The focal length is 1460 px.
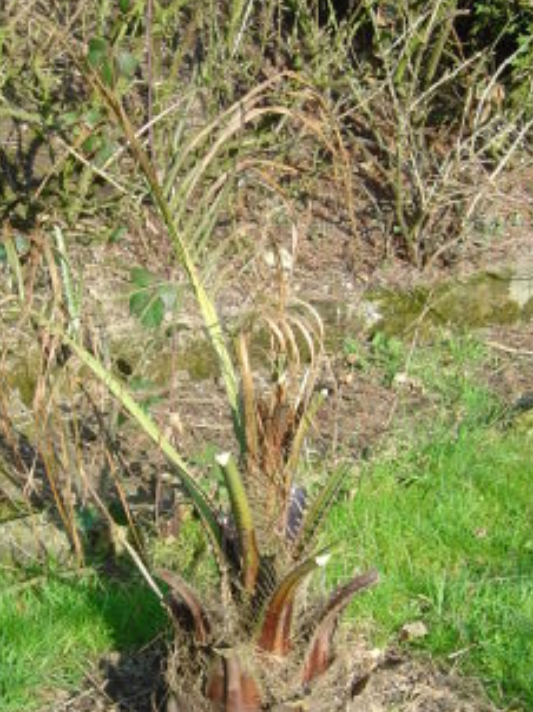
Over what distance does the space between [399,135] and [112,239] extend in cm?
145

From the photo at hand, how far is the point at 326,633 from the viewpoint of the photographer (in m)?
3.48

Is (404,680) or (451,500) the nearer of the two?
(404,680)

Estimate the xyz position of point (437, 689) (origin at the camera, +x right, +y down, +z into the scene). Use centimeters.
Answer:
(47, 91, 397)

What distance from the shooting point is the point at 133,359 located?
225 inches

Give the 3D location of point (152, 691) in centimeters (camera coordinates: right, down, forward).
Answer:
(-29, 86, 367)

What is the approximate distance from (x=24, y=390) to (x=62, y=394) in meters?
0.31

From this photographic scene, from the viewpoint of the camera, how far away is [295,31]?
664cm

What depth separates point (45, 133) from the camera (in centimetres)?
549

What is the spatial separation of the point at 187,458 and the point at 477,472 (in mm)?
1015

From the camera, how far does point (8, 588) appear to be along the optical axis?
13.8ft

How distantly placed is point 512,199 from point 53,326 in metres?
4.45

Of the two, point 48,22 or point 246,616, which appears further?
point 48,22

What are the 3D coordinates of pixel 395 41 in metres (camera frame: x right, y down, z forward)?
(0.57, -1.39, 6.62)

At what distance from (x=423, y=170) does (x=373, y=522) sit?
2.58m

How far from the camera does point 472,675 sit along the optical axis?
4.06 metres

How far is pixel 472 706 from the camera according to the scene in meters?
3.92

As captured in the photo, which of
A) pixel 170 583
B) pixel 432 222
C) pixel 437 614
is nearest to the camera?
pixel 170 583

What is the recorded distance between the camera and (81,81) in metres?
6.30

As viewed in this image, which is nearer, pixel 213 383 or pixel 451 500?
pixel 451 500

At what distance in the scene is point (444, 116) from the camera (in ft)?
24.4

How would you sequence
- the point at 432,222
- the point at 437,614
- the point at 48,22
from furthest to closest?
1. the point at 432,222
2. the point at 48,22
3. the point at 437,614

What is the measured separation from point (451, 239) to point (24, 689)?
3571mm
